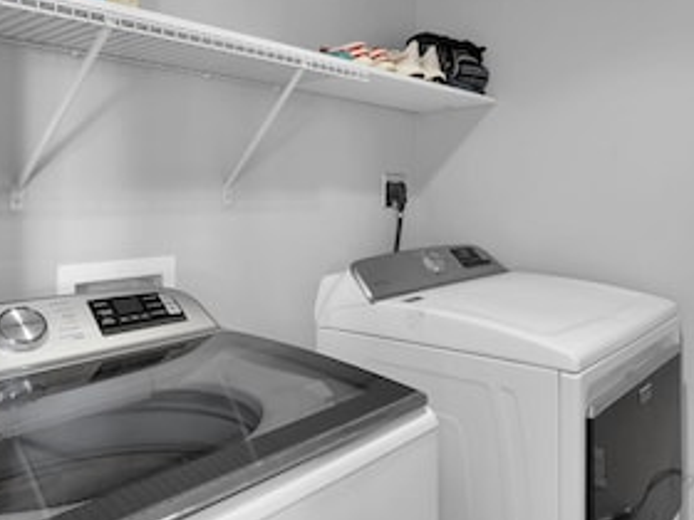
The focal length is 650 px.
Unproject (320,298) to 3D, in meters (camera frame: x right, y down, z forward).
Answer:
(-0.07, 0.10, 2.04)

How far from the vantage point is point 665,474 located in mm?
1882

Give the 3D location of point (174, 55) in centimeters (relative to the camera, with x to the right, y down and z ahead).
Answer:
(-42, -52, 163)

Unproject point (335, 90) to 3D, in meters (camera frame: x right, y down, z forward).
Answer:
(-0.03, -0.58, 2.12)

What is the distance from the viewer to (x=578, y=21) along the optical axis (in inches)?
84.4

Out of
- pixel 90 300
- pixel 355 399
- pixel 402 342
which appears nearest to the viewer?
pixel 355 399

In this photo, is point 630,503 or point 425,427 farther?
point 630,503

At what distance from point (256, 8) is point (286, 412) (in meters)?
1.32

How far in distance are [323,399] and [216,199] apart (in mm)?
879

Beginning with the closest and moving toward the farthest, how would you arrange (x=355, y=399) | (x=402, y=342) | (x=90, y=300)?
(x=355, y=399)
(x=90, y=300)
(x=402, y=342)

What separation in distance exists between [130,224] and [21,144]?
31 cm

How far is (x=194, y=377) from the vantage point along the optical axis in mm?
1366

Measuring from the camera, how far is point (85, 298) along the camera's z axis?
148cm

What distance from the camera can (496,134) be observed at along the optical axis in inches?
94.0

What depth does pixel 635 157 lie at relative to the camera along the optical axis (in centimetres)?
205

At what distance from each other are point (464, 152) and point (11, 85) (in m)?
1.57

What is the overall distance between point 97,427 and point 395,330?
0.81 meters

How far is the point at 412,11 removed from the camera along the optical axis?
260 centimetres

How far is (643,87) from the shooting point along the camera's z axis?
6.61 feet

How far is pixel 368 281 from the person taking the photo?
1895mm

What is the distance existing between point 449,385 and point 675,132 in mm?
1118

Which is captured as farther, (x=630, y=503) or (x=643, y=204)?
(x=643, y=204)

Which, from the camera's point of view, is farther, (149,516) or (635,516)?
(635,516)
